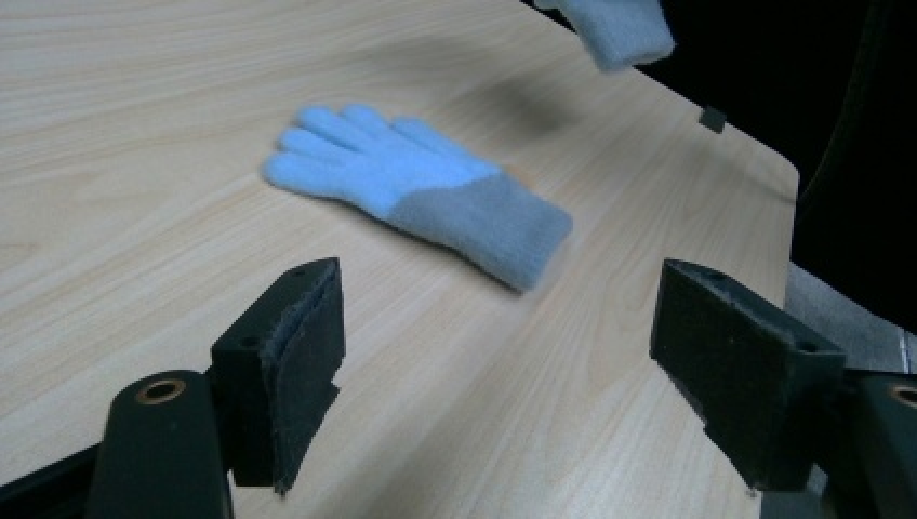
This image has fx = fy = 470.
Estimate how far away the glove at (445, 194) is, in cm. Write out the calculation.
Real span ≈ 13.1 cm
Endpoints: (290, 128), (559, 243)
Span in the image = √((559 − 290)² + (243 − 128)²) = 293 px
Distance from the camera = focal length × real span ÷ span in the image = 470 × 13.1 ÷ 293 = 21.0 cm
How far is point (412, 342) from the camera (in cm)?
16.4
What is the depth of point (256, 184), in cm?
19.1
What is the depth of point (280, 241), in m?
0.18
